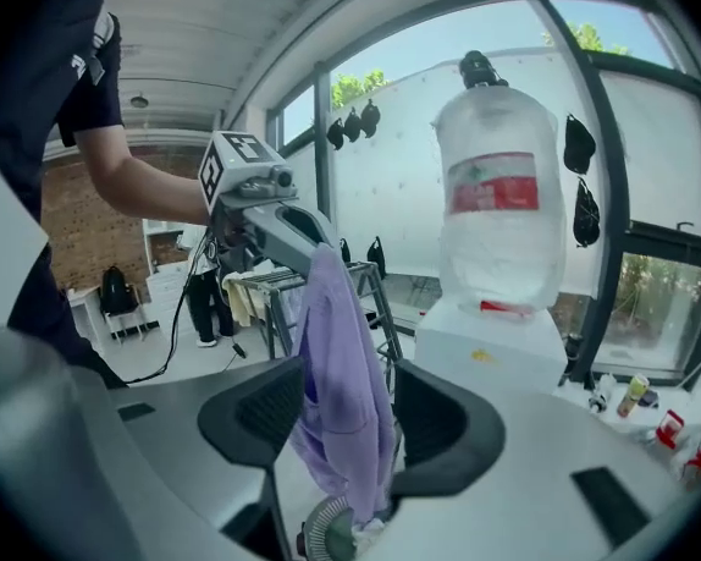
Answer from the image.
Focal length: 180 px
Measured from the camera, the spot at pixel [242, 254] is 8.0 in away.
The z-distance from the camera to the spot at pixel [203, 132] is 64.4 in.
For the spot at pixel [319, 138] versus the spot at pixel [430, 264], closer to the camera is the spot at pixel [430, 264].
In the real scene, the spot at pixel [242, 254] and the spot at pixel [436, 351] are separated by 15.0 in, point to point.
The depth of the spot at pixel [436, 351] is 13.7 in.
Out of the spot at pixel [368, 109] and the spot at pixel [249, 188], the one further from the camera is the spot at pixel [368, 109].
